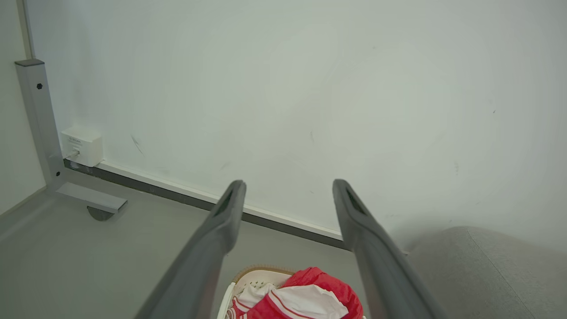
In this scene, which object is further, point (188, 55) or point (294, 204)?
point (294, 204)

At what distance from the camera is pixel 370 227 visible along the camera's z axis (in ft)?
0.248

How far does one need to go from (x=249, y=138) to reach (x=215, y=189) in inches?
8.82

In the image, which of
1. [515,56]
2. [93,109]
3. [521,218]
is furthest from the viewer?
[521,218]

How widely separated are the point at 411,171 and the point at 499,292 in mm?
333

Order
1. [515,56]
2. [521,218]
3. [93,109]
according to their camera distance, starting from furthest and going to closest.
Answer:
[521,218] → [93,109] → [515,56]

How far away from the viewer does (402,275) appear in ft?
0.197

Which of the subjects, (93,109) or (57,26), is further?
(93,109)

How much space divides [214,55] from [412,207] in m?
0.727

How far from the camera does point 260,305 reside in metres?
0.457

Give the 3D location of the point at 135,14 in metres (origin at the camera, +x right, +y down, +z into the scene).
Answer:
(-0.332, -0.348, 0.464)

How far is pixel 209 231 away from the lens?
0.250 ft

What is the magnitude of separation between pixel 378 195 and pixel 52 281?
0.854 m

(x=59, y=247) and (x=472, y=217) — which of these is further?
(x=472, y=217)

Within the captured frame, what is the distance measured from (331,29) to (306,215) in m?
0.537

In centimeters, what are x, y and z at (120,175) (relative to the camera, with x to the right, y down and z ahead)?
(-52.4, 2.0, 68.0)

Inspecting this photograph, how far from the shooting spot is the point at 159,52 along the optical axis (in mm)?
504

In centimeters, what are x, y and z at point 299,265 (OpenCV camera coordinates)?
(5.2, 30.8, 68.7)

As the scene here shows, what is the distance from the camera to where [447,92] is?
51.4cm

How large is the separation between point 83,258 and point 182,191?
290 millimetres

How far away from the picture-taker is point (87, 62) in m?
0.520

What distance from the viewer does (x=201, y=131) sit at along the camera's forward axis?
60.1 centimetres

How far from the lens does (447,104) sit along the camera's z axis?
1.734ft
